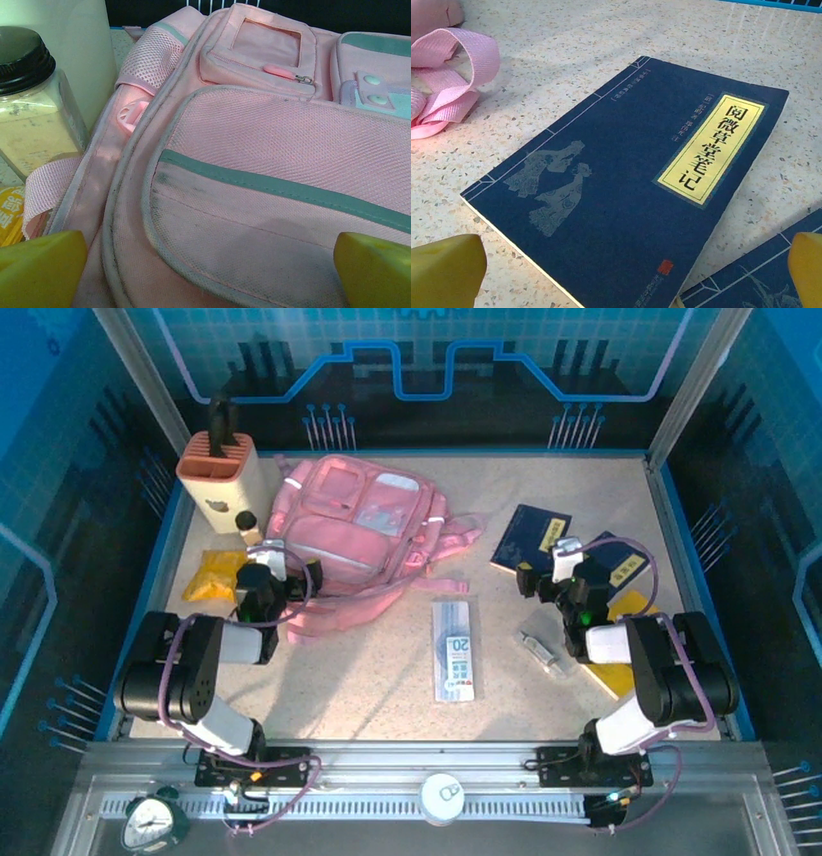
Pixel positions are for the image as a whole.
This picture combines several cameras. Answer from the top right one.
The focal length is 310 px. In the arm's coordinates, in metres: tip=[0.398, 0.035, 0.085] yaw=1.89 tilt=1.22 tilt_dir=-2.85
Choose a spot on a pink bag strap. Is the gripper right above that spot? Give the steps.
Pink bag strap: pixel (451, 78)
Going straight down, the gripper lands at: (628, 305)
Gap right in the image ≈ -0.146 m
Gap up in the image ≈ 0.166 m
Image right, in the arm's axes = (cos(yaw), sin(yaw)) = (cos(1.89), sin(1.89)) = (-0.314, 0.949)
Image up, in the arm's axes = (-sin(yaw), cos(yaw)) = (-0.949, -0.314)
Move = gap right · image right + gap up · image up = -0.146 · (-0.314, 0.949) + 0.166 · (-0.949, -0.314) = (-0.112, -0.191) m
Goal = tip + move = (0.398, 0.035) + (-0.112, -0.191) = (0.286, -0.156) m
Length of the move = √((-0.112)² + (-0.191)²) = 0.221 m
Lined up (within 0.02 m)? 0.221 ≥ 0.02, so no
